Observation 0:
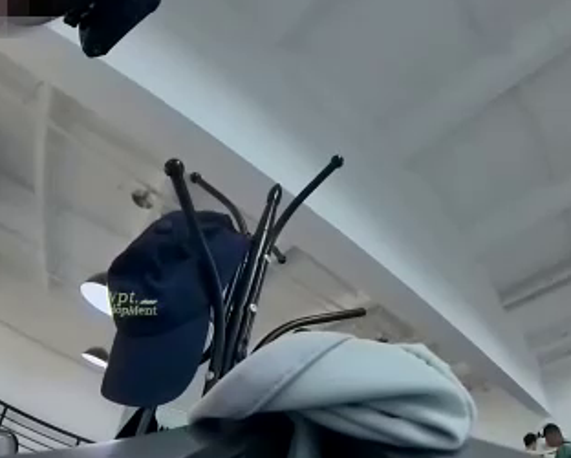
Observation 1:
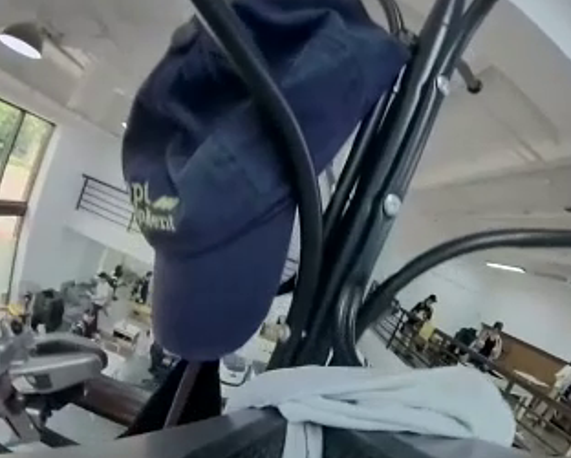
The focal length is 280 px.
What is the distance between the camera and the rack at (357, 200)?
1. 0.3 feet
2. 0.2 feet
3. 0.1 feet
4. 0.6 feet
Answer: 4.
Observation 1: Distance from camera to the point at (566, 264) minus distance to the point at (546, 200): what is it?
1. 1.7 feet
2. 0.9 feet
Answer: 1.
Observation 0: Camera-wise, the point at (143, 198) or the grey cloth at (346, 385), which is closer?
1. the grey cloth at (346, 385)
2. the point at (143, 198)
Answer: 1.
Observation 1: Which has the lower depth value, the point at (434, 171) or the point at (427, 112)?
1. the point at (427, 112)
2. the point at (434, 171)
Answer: 1.
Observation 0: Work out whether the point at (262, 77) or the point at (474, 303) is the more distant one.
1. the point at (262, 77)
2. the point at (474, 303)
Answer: 2.
